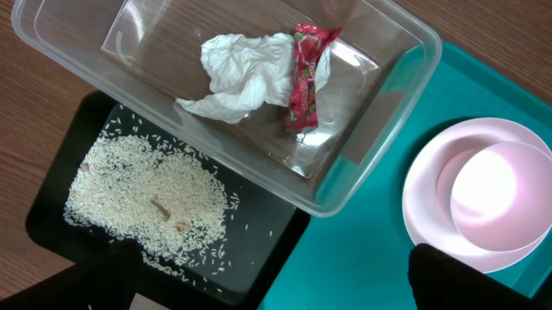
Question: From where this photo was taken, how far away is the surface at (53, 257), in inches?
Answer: 13.6

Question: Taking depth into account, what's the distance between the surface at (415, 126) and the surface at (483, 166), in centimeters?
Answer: 9.7

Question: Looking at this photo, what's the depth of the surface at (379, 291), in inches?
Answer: 14.1

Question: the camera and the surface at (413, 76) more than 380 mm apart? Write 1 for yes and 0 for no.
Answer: 0

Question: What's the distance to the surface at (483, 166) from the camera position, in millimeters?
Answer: 334

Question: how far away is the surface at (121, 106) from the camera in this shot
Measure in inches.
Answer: 12.7

